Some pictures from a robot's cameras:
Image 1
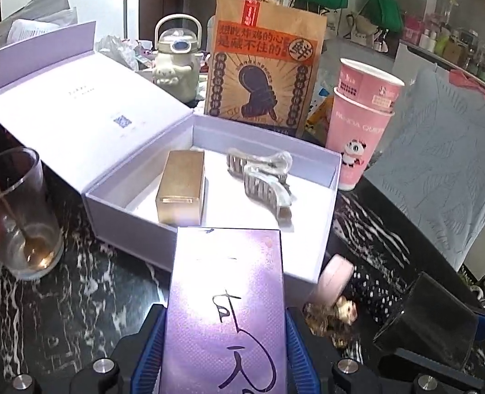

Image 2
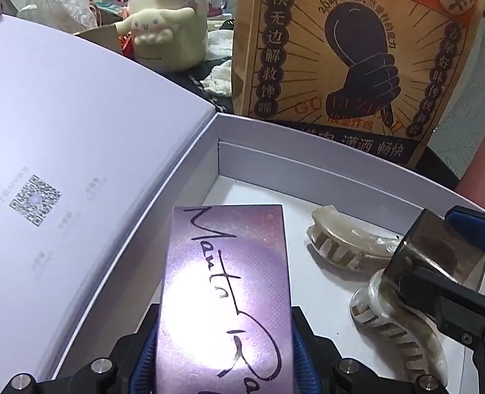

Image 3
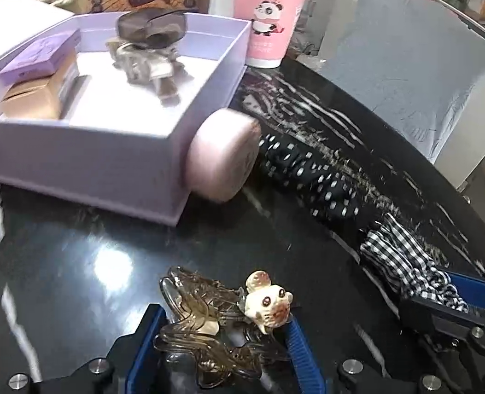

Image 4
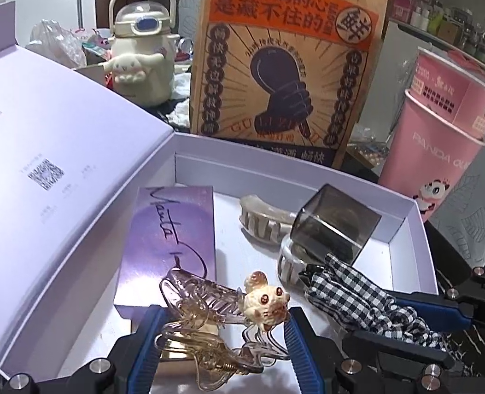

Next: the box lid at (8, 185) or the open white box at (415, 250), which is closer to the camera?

The box lid

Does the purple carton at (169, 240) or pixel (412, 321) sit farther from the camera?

The purple carton at (169, 240)

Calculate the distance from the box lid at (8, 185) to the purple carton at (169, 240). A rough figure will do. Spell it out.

Eleven centimetres

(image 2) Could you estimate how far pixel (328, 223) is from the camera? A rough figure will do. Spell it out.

Fifteen centimetres

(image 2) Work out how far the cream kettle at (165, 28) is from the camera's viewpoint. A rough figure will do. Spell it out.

Twenty-six centimetres

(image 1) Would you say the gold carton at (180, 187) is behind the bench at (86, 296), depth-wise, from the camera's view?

Yes

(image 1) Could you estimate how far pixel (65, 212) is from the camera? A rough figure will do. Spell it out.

Twenty-nine centimetres

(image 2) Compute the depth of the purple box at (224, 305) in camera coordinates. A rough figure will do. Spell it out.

Ten centimetres

